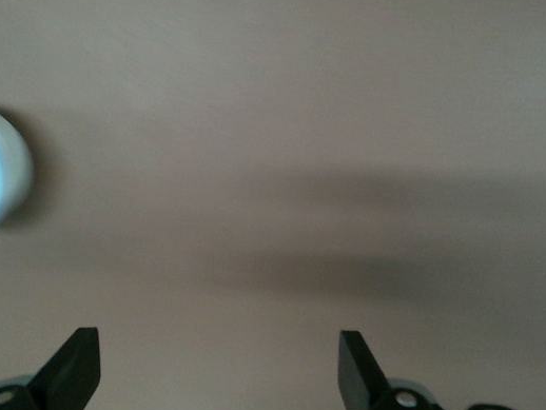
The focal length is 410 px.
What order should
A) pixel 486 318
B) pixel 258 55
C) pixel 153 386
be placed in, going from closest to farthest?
pixel 258 55
pixel 486 318
pixel 153 386

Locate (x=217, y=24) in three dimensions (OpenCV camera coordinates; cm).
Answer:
(-4.7, -15.3, 33.8)

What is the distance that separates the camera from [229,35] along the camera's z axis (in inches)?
13.38

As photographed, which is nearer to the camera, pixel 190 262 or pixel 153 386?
pixel 190 262

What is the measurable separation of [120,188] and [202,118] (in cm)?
10.2

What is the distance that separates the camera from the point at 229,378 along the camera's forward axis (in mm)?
405

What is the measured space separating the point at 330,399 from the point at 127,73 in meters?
0.362

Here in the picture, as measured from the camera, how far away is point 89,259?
0.388 meters

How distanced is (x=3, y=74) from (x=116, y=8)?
0.405 ft

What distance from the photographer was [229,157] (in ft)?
1.185

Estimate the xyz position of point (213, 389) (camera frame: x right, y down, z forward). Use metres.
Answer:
(-0.060, 0.183, 0.408)

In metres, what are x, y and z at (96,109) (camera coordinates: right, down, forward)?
(-0.160, -0.087, 0.358)

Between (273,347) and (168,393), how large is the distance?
0.396 ft

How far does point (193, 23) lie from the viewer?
0.339 metres

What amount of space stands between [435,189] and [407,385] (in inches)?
7.42

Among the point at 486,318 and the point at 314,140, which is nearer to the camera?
the point at 314,140

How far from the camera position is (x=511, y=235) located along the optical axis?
1.192 ft

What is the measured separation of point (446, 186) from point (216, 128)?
0.205 metres

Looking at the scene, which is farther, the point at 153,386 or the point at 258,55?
the point at 153,386

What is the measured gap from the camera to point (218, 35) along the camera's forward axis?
13.39 inches

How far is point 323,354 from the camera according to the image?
395 millimetres

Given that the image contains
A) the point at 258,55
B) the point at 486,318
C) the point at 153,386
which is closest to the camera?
the point at 258,55

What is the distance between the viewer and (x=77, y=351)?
0.129 m
